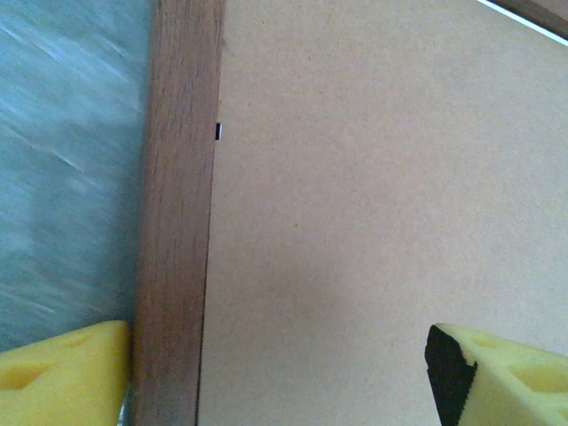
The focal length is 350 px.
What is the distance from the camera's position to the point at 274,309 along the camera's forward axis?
11.4cm

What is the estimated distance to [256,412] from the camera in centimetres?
11.6

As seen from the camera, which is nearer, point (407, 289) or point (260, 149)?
point (260, 149)

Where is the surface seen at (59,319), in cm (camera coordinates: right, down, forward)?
(-5.5, 2.6, 8.6)

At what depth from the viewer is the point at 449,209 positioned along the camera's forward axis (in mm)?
146

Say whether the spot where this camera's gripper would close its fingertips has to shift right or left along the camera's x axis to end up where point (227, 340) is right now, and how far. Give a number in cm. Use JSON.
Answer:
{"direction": "left", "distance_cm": 1.7}

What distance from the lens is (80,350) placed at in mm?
76

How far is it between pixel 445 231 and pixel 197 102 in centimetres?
11.3

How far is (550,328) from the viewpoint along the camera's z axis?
0.20m

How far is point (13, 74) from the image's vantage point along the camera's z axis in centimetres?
7.6

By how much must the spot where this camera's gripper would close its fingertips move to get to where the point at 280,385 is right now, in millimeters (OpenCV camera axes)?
(-1, 24, 25)

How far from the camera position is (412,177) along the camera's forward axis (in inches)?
5.28

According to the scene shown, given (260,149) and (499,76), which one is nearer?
(260,149)

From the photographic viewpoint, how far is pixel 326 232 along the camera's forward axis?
0.392 ft

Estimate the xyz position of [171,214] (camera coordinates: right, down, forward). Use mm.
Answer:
(-27, 0, 86)

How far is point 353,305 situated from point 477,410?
61 mm

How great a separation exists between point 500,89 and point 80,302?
7.04 inches

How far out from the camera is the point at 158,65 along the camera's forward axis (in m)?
0.08

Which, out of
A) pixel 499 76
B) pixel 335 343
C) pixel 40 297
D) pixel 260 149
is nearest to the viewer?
pixel 40 297

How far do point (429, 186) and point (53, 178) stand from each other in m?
0.13

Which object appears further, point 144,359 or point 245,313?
point 245,313

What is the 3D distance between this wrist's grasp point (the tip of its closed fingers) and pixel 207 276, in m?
0.03

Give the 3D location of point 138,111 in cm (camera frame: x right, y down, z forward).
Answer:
(-3.6, -2.6, 8.8)

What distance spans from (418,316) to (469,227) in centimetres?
4.5

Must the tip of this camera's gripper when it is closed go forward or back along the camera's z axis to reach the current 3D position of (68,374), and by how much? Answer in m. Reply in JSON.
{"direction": "back", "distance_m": 0.027}

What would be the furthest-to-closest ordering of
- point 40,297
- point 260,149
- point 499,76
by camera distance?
point 499,76 > point 260,149 > point 40,297

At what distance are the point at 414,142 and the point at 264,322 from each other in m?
0.09
